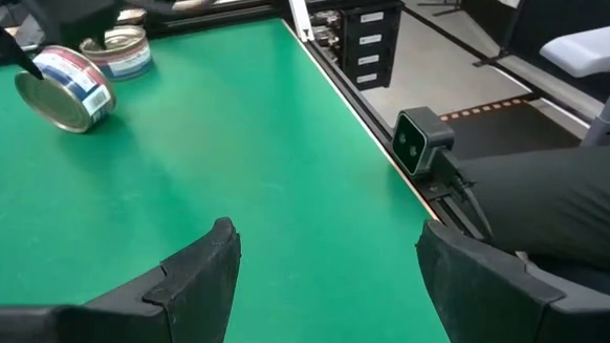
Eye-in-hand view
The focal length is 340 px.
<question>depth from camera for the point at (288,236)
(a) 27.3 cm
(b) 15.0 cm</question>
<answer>a</answer>
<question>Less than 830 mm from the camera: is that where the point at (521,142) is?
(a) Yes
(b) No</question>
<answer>b</answer>
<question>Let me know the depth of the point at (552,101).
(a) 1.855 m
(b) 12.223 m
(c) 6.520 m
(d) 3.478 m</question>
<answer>a</answer>
